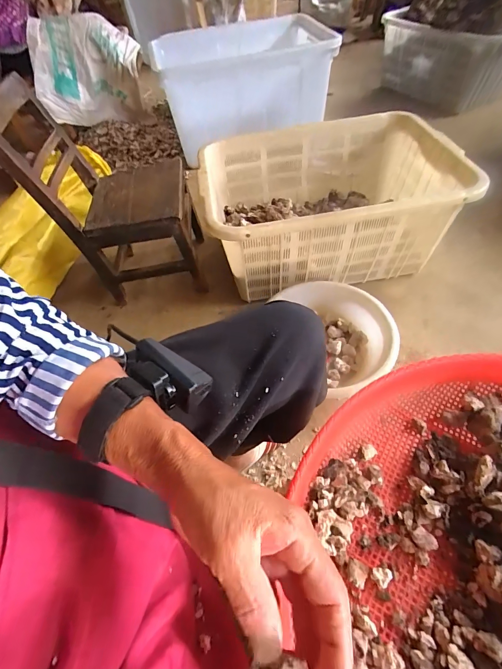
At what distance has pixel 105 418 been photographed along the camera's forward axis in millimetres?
227

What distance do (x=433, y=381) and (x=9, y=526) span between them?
443mm

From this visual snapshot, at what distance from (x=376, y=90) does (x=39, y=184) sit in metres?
1.742

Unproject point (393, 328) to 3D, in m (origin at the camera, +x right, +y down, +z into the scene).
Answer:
(0.331, -0.015, 0.754)

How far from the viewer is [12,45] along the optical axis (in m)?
1.248

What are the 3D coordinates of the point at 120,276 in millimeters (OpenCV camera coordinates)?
(-351, -156, 871)

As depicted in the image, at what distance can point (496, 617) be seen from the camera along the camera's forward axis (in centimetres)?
29.5

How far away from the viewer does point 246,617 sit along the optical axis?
0.544ft

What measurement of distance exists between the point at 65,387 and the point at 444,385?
43.0cm

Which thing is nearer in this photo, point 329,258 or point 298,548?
point 298,548

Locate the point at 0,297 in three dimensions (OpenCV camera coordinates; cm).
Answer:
(-18.0, -2.7, 23.4)

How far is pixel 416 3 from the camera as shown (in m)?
1.511

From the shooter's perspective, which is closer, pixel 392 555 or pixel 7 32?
pixel 392 555

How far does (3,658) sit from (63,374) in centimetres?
16.9

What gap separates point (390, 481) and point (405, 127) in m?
0.919

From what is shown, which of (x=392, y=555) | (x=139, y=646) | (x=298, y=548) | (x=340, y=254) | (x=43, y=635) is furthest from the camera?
(x=340, y=254)

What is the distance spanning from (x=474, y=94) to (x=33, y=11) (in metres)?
1.944

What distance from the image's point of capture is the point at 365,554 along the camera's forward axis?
0.341m

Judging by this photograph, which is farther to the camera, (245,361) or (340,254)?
(340,254)

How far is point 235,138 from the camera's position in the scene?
0.916 meters

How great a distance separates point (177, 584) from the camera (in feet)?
1.084

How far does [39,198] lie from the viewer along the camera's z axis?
2.277ft

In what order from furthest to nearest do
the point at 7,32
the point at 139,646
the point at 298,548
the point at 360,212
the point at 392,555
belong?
1. the point at 7,32
2. the point at 360,212
3. the point at 392,555
4. the point at 139,646
5. the point at 298,548
